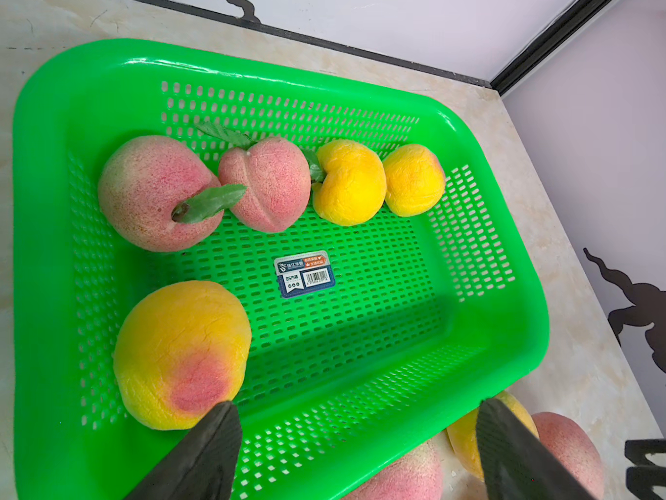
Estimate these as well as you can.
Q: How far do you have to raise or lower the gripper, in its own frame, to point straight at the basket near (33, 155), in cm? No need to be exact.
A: 5 cm up.
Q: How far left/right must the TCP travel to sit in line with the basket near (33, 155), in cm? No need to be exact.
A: 15 cm left.
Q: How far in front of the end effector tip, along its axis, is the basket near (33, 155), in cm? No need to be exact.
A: Around 9 cm.
